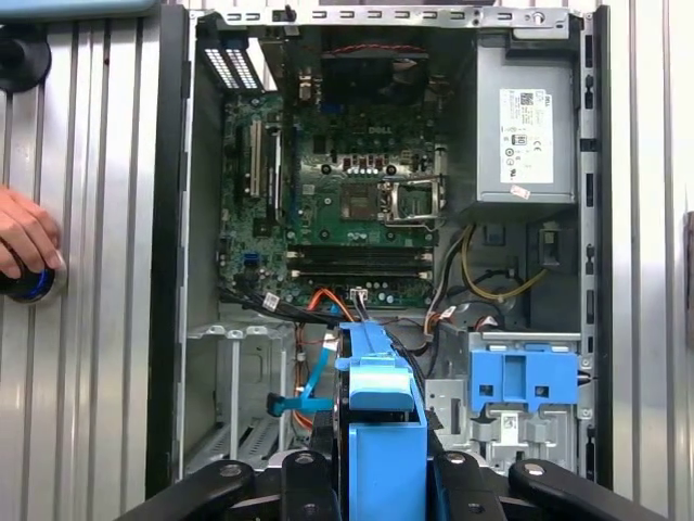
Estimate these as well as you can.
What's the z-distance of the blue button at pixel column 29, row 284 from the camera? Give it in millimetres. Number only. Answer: 474
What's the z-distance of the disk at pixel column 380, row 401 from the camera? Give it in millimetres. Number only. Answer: 121
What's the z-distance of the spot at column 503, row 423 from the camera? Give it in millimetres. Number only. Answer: 335
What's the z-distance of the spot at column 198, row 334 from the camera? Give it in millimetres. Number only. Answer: 348
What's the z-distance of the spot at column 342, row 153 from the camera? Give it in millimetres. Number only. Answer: 492
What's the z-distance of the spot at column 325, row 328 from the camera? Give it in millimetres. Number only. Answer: 443
